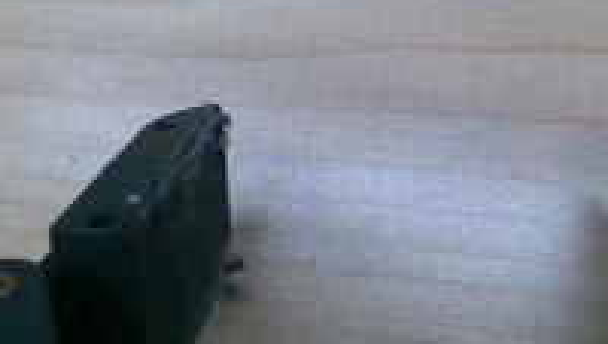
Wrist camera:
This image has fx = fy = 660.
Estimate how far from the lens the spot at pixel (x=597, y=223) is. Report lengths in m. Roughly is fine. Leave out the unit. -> 0.11
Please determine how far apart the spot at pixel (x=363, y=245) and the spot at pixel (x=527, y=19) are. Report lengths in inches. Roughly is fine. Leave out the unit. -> 2
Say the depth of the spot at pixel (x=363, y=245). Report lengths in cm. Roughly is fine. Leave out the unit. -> 11
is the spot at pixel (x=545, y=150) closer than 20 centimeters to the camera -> yes
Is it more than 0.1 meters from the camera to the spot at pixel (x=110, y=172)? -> no
